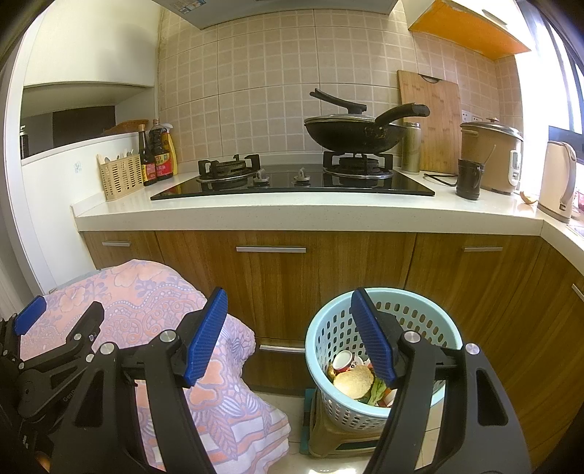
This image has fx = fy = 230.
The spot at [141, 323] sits 10.7 inches from the camera.
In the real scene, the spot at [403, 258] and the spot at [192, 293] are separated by 16.2 inches, point to point.
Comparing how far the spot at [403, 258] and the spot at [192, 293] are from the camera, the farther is the spot at [403, 258].
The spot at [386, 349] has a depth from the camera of 2.7 inches.
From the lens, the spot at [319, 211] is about 15.3 inches away.
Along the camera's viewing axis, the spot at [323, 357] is 15.3 inches out.
